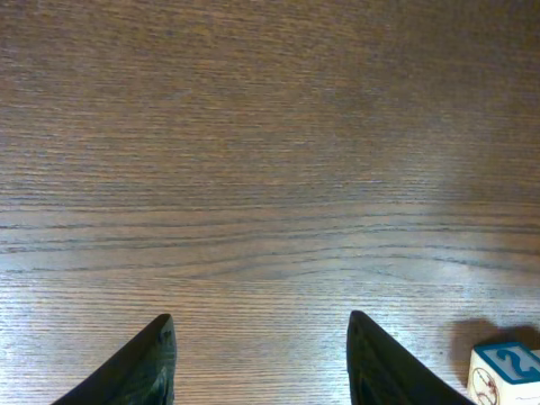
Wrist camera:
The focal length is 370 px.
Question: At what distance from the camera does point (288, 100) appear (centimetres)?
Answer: roughly 16.0 centimetres

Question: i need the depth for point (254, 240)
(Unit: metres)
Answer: roughly 0.174 metres

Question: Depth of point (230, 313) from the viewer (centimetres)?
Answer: roughly 18.3 centimetres

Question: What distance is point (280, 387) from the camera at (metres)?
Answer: roughly 0.199 metres

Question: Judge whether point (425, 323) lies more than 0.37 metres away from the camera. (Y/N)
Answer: N

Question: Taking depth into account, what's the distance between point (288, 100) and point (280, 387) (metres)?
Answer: roughly 0.151 metres

